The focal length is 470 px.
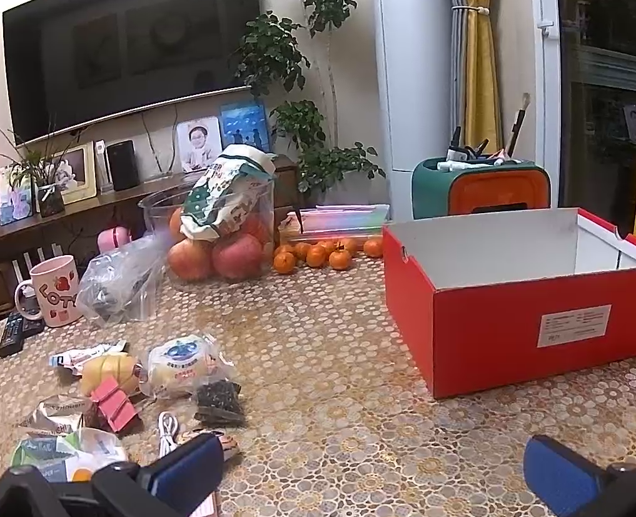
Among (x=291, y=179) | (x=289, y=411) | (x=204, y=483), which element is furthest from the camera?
(x=291, y=179)

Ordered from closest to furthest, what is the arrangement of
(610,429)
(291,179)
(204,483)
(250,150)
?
1. (204,483)
2. (610,429)
3. (250,150)
4. (291,179)

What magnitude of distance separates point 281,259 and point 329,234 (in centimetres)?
10.7

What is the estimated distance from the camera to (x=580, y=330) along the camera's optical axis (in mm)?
384

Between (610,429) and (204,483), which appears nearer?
(204,483)

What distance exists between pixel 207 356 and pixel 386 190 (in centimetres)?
168.9

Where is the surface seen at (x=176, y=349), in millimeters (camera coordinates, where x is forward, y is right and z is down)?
(465, -149, 91)

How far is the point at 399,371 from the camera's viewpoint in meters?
0.451

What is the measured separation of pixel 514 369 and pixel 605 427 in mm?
103

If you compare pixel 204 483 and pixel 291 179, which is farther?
pixel 291 179

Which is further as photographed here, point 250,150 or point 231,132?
point 231,132

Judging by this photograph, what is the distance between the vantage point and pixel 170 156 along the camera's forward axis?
2.088m

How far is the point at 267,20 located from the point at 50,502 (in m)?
1.966

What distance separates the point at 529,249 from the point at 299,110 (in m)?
1.537

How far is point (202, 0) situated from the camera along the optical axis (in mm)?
1800

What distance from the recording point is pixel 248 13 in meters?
1.854

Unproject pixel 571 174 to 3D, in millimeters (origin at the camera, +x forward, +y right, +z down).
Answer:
(1680, 1007, -374)

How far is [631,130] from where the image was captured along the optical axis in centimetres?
177.4

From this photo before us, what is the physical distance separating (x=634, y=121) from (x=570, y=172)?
0.550m

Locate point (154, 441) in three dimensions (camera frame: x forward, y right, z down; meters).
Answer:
(0.395, -0.158, 0.165)

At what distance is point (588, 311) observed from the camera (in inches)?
14.81

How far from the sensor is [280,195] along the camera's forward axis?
1.866 m

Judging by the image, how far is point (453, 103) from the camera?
5.654ft
